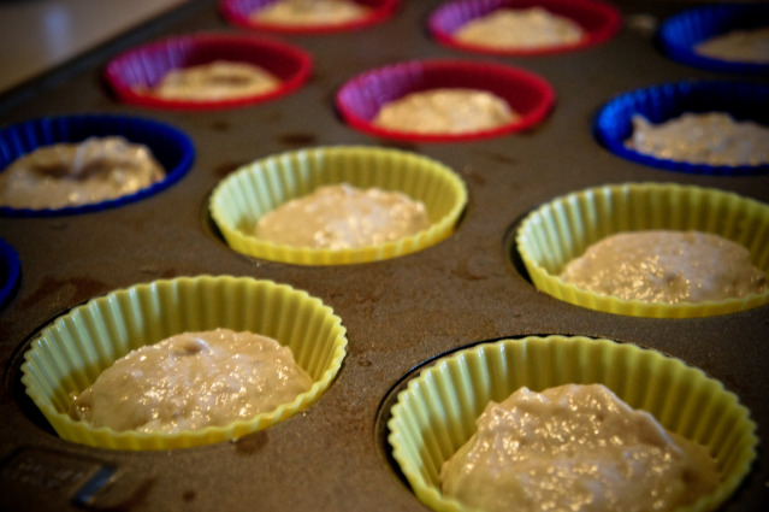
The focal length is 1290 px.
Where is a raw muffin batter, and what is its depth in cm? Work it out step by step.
Location: (194, 382)
Edges: (74, 404), (300, 368)
Size in pixels = sqrt((300 - 74)^2 + (404 - 368)^2) = 229 px
Physical size ≈ 4.9 cm
Distance = focal length * physical size / size in pixels = 1290 * 4.9 / 229 = 27.6 cm
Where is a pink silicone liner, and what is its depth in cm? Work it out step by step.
Location: (444, 76)
Edges: (336, 98), (552, 93)
Size in pixels = sqrt((552 - 336)^2 + (98 - 93)^2) = 216 px
Physical size ≈ 7.1 cm
Distance = focal length * physical size / size in pixels = 1290 * 7.1 / 216 = 42.4 cm
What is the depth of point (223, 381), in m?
0.28
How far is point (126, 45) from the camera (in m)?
0.44
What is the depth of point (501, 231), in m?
0.32
